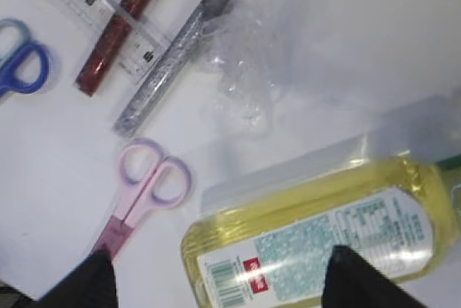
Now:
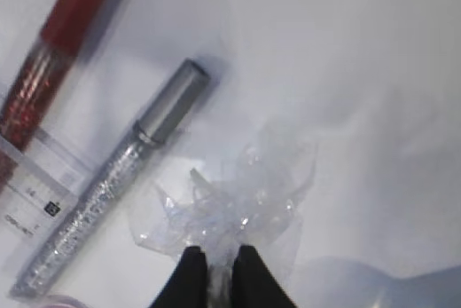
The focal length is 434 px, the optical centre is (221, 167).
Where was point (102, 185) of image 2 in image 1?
[180, 39]
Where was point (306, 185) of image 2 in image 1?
[310, 44]
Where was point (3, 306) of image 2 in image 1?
[106, 148]
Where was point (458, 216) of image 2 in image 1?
[414, 61]
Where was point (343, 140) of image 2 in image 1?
[332, 10]
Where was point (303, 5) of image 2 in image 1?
out of view
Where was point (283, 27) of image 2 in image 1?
out of view
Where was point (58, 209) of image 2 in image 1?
[152, 57]
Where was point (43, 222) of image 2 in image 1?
[142, 66]
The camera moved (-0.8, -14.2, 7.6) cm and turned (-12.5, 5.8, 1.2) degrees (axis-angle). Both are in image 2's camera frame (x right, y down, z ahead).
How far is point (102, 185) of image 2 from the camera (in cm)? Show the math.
In image 1: (180, 39)
Lens distortion: small
Without the rotation = (180, 39) rotated by (12.5, -5.8, -1.2) degrees = (125, -75)
Parallax in y = -75 - 185 = -260 px
Pixels from centre = -75 - 167 = -242 px
Depth = (focal length * move down - pixels from centre * move ahead) / parallax = (434 * (-14.2) - (-242) * 7.6) / (-260) = (-6162.8 - (-1839.2)) / (-260) = -4323.6 / (-260) = 16.6 cm
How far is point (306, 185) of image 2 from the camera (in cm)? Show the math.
In image 1: (310, 44)
Lens distortion: small
Without the rotation = (310, 44) rotated by (12.5, -5.8, -1.2) degrees = (267, -66)
Parallax in y = -66 - 185 = -251 px
Pixels from centre = -66 - 167 = -233 px
Depth = (focal length * move down - pixels from centre * move ahead) / parallax = (434 * (-14.2) - (-233) * 7.6) / (-251) = (-6162.8 - (-1770.8)) / (-251) = -4392 / (-251) = 17.5 cm
